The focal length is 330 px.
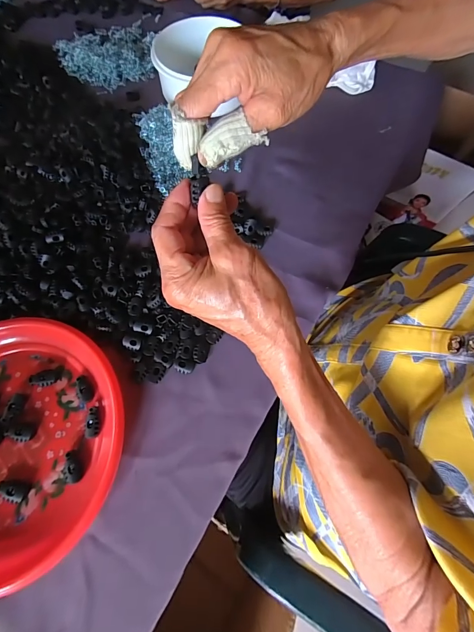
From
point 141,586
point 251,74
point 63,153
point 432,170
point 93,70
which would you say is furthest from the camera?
point 432,170

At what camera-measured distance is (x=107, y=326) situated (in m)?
0.368

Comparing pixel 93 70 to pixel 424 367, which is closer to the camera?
pixel 424 367

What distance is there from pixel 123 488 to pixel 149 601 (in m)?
0.086

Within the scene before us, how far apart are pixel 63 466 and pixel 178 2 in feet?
2.767

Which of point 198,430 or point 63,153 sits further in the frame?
point 63,153

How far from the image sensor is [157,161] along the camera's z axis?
43.7 cm

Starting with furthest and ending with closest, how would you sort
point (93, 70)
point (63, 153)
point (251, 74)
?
point (93, 70)
point (63, 153)
point (251, 74)

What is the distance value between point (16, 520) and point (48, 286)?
227 mm

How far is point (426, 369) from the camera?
11.76 inches

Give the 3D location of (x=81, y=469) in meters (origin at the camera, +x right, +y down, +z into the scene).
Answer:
(-0.155, 0.143, 0.336)

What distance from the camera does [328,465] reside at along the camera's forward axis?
0.801ft

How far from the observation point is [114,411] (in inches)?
14.00

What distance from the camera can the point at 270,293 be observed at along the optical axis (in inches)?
8.01

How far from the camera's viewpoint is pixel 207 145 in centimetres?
19.2

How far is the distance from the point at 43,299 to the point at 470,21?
47.0cm

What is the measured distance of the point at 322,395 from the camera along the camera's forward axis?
0.239 m

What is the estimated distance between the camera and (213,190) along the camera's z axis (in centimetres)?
20.8

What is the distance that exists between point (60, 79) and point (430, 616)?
0.751 metres

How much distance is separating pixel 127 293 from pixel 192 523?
0.236m

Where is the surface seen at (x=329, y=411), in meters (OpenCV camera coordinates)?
(0.058, 0.058, 0.240)

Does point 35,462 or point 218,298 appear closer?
point 218,298

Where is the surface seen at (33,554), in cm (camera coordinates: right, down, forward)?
(-18.1, 20.1, 30.9)
